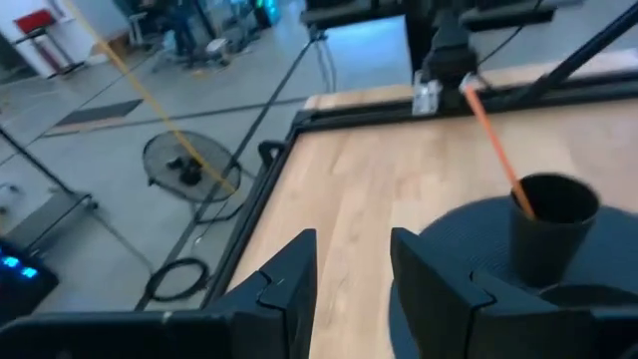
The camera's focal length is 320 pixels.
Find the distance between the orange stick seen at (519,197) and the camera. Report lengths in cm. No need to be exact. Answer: 34
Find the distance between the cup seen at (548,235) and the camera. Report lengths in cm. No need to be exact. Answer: 32
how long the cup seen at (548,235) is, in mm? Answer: 130
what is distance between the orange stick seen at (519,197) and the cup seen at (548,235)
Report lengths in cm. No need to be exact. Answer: 5
